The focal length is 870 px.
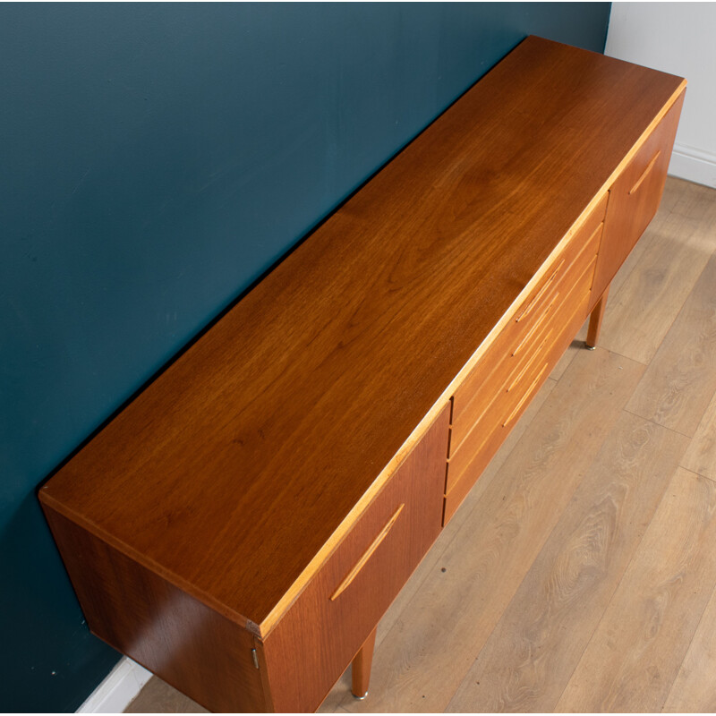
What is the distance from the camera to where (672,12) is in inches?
105

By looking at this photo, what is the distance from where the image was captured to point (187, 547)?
120 cm

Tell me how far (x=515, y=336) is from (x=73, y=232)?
2.72 feet

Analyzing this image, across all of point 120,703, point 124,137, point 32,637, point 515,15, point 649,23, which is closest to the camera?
point 124,137

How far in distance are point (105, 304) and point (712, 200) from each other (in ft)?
7.34

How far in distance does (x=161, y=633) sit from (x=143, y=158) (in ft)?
2.33

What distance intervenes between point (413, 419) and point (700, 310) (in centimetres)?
145

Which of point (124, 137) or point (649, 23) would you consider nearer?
point (124, 137)

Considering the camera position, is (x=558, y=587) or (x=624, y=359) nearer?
(x=558, y=587)

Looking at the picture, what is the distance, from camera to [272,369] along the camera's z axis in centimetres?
143

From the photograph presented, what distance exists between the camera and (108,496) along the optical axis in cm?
127

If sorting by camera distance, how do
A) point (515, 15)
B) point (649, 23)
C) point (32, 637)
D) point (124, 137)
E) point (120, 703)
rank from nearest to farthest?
point (124, 137)
point (32, 637)
point (120, 703)
point (515, 15)
point (649, 23)

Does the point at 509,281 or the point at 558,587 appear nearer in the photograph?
the point at 509,281

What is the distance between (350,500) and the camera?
1.24 metres

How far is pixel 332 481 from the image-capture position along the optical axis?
1271 mm

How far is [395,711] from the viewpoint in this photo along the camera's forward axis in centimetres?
170

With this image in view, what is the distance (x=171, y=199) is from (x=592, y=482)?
1242 mm

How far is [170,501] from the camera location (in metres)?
1.25

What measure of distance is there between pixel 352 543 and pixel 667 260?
5.69 ft

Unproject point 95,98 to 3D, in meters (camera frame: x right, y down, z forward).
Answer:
(-0.33, -0.33, 1.11)

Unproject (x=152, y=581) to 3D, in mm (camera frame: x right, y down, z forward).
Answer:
(-288, 313, 1223)

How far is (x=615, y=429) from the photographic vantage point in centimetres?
217

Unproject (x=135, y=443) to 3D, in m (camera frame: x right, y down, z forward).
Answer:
(-0.34, 0.13, 1.33)
